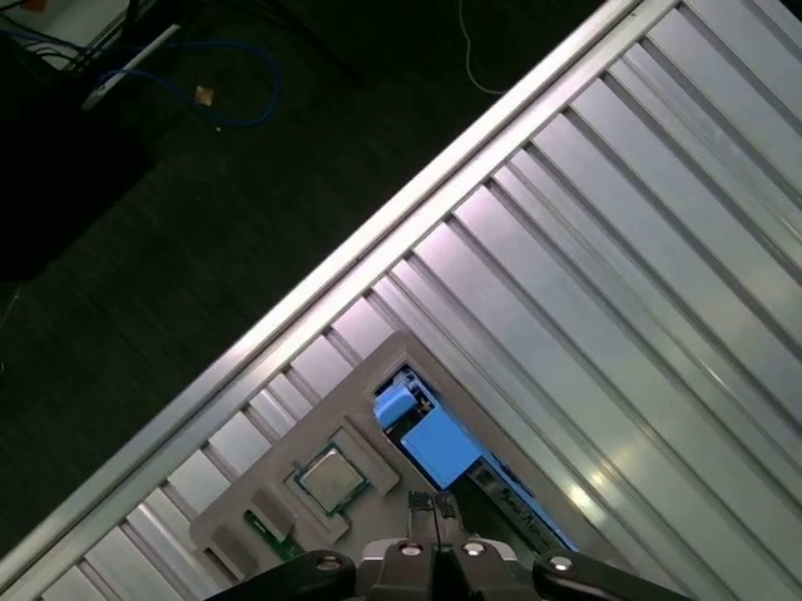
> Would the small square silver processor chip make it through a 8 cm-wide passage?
yes
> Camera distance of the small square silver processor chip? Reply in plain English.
The camera's distance to the small square silver processor chip comes out to 33 cm.
